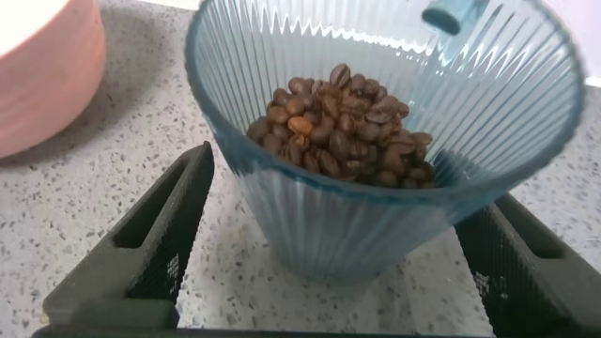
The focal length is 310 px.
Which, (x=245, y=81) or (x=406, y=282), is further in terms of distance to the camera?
(x=406, y=282)

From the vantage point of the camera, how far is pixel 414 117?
0.438ft

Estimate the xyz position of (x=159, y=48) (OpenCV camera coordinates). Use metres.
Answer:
(-0.106, -0.095, 0.231)

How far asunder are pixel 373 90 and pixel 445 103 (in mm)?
28

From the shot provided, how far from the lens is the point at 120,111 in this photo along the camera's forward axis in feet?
0.65

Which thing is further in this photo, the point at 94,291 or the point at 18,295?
the point at 18,295

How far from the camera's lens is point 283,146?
11.2cm

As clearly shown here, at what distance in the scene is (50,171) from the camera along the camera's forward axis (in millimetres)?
173

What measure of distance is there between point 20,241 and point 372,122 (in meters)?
0.18

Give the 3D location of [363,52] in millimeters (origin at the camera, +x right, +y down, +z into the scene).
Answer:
(28, -52, 132)

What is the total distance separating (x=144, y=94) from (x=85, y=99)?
4.1 cm

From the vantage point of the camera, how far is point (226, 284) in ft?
0.46

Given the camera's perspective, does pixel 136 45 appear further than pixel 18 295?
Yes

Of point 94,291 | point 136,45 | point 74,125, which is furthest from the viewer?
point 136,45

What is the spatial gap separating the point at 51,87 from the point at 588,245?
10.81 inches

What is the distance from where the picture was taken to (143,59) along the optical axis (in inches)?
8.82

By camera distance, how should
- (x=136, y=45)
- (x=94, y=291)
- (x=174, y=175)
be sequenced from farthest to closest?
(x=136, y=45)
(x=174, y=175)
(x=94, y=291)

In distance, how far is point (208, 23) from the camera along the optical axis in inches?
3.67

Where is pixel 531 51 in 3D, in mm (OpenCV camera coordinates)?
(65, -34, 84)

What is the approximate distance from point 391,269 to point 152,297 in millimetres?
109

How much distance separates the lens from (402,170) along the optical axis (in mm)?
113

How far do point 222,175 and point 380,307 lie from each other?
106 mm

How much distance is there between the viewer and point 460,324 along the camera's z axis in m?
0.13
